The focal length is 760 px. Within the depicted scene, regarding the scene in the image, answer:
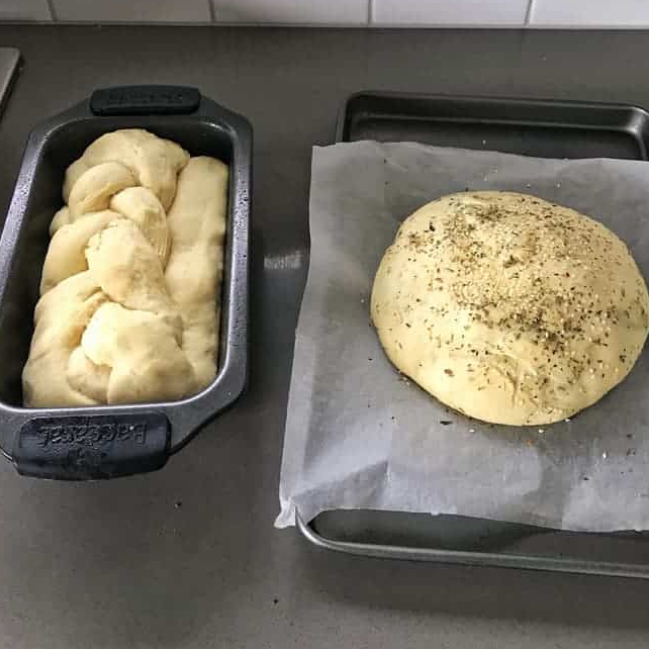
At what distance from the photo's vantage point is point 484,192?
776 millimetres

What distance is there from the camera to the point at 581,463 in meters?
0.64

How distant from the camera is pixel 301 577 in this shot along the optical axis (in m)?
0.61

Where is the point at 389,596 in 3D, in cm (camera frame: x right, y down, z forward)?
(5, 21, 59)

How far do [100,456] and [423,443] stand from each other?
262 mm

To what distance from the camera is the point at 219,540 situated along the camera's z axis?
0.62 m

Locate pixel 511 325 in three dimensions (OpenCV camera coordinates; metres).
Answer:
(0.16, 0.00, 0.65)

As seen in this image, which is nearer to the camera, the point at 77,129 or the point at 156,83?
the point at 77,129

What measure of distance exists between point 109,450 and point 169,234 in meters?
0.25

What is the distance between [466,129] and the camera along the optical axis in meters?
0.92

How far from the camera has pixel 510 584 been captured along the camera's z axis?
60cm

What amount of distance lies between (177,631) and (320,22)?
0.78 m

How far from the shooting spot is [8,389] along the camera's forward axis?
24.2 inches

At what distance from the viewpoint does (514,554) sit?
61 centimetres

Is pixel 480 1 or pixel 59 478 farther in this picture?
pixel 480 1

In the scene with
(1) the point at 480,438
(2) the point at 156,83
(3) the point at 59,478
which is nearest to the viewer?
(3) the point at 59,478

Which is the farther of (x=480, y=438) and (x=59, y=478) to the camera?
(x=480, y=438)

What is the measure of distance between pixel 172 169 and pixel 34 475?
33 cm

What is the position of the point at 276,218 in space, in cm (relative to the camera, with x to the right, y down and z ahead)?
(-5, -12, 84)

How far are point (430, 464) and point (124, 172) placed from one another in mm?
386

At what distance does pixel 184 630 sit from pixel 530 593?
10.5 inches

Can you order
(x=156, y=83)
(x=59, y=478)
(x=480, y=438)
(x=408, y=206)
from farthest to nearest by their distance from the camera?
(x=156, y=83) → (x=408, y=206) → (x=480, y=438) → (x=59, y=478)

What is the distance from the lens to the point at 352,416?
0.66m
